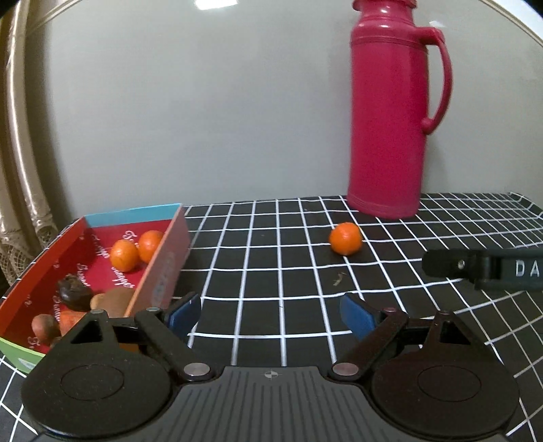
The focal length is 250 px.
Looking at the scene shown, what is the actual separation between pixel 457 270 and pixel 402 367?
0.278 ft

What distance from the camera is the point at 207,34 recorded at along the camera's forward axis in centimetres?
33.6

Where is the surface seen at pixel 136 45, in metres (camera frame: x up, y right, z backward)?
(0.366, -0.257, -0.332)

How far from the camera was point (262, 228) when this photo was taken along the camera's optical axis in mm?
362

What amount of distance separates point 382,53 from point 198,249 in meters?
0.375

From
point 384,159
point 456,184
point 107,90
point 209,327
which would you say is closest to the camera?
point 209,327

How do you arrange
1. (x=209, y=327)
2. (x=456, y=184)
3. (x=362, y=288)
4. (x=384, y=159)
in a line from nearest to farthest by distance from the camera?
(x=209, y=327)
(x=362, y=288)
(x=384, y=159)
(x=456, y=184)

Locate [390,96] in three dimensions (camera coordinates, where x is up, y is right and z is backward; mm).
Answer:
(195, 168, -287)

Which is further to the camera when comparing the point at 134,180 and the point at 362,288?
the point at 134,180

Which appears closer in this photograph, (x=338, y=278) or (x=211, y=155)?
(x=338, y=278)

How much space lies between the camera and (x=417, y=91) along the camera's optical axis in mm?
273

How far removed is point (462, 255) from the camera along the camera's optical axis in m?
0.105

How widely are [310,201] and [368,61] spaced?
0.257m

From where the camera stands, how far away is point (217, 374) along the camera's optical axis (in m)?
0.060

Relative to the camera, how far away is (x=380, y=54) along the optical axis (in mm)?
261

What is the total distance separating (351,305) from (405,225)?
11.13 inches

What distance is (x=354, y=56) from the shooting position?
0.298 m

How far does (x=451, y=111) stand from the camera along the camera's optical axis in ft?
1.268

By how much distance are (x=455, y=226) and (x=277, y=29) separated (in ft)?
1.484

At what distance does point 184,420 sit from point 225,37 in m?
0.495

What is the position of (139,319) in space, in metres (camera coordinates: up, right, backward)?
(-0.032, -0.051, -0.085)

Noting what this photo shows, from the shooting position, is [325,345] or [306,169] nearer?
[325,345]

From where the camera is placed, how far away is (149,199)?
19.23 inches
